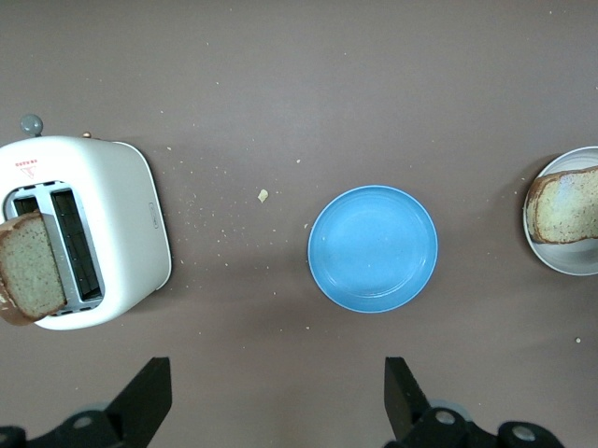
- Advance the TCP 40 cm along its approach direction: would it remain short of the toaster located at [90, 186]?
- no
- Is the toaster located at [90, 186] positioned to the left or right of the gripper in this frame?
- Left.
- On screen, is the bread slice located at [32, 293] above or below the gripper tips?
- The bread slice located at [32, 293] appears above the gripper tips in the image.
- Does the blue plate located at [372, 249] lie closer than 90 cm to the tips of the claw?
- yes
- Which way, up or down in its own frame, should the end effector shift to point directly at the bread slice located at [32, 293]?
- Shift down.
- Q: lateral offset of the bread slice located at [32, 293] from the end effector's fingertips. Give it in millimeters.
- Maybe 265 mm to the left.
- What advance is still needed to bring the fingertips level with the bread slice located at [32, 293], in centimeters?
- Approx. 20.0 cm.
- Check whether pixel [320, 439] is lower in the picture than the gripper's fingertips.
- Yes.
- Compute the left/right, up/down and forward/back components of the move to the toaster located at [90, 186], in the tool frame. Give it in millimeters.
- Move 222 mm to the left, 87 mm up and 237 mm forward.
